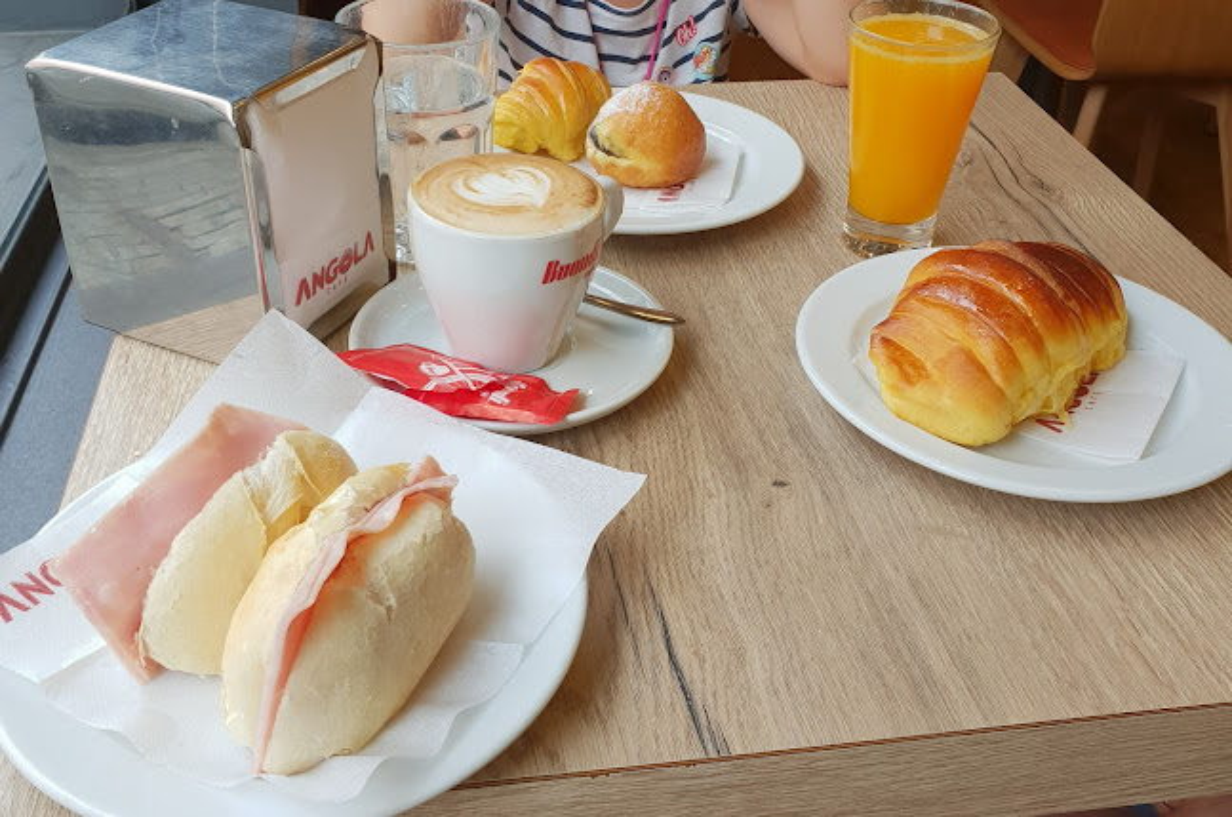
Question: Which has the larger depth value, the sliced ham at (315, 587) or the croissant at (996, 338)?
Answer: That's the croissant.

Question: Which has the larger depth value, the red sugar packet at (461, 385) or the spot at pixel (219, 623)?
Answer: That's the red sugar packet at (461, 385).

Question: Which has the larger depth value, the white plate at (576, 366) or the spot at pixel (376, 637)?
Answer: That's the white plate at (576, 366).

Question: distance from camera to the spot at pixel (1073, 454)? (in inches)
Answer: It's 30.1 inches away.

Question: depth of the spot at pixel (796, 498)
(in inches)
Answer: I'd say 29.4 inches.

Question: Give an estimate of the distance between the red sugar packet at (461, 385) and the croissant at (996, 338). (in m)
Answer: Roughly 0.229 meters.

